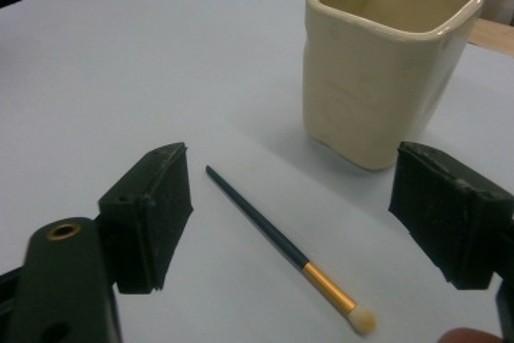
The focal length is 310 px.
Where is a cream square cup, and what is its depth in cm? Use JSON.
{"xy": [386, 45], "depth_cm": 15.3}
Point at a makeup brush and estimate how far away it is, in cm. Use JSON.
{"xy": [359, 316], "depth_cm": 16.9}
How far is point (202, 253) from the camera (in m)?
0.204
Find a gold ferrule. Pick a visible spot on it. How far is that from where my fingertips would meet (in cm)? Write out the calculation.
Where the fingertips would meet: at (293, 189), depth: about 11.2 cm
Gold ferrule: at (336, 296), depth: about 17.7 cm
Ahead = object depth - fingertip depth = 17.7 - 11.2 = 6.5 cm
Right of the fingertips: about 2.9 cm
Down from the fingertips: about 6.5 cm
Straight-line distance = sqrt(ahead^2 + right^2 + down^2) = sqrt(6.5^2 + 2.9^2 + 6.5^2) = 9.6 cm
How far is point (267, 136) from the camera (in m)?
0.263
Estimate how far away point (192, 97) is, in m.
0.303
